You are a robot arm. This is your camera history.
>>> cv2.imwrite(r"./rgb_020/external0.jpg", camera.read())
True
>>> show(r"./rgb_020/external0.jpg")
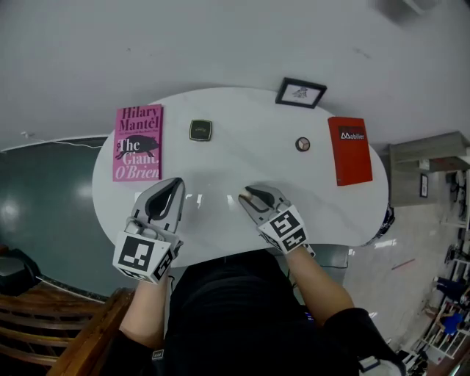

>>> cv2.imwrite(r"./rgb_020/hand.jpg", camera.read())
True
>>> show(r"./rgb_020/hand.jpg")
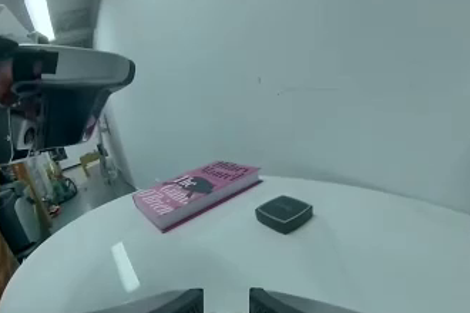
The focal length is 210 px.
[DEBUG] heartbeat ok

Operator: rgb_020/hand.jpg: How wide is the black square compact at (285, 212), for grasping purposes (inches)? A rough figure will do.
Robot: Approximately 3 inches.
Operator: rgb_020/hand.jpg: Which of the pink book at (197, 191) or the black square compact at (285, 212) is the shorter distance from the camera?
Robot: The black square compact.
